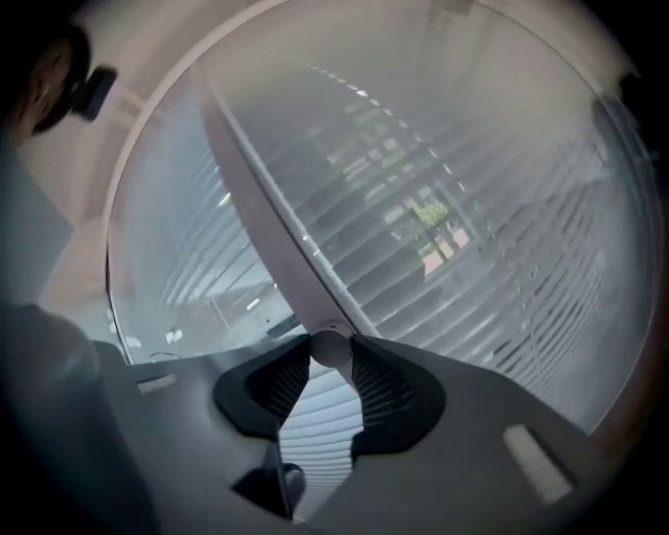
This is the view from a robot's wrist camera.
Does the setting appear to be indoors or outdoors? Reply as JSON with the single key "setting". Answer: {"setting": "indoors"}
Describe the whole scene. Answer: A wide-angle view looks past a gripper with two dark, ridged jaws toward a large, pale, glassy surface with a curved edge. Rows of thin, slat-like lines run across it, and a pale bar crosses it diagonally down to a small round grey piece at the jaws. A small bright patch with some green shows among the lines.
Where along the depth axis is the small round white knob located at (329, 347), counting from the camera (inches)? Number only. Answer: 3.9
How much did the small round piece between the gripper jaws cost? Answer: The photo can't show its price.
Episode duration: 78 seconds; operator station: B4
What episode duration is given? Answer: 78 seconds
